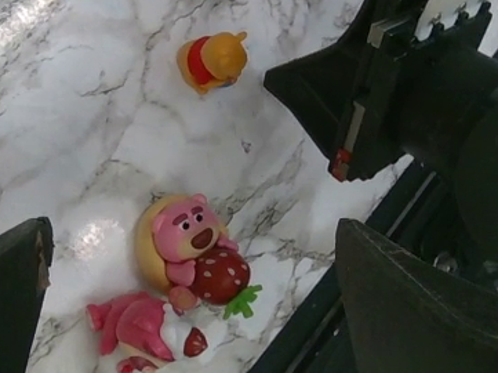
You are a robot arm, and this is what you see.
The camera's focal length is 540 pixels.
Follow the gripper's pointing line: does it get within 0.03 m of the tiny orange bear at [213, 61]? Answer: No
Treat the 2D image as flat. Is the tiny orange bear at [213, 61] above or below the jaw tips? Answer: Above
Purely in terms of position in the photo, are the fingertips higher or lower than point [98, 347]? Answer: Higher
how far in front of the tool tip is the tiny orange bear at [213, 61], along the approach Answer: ~15.2 cm
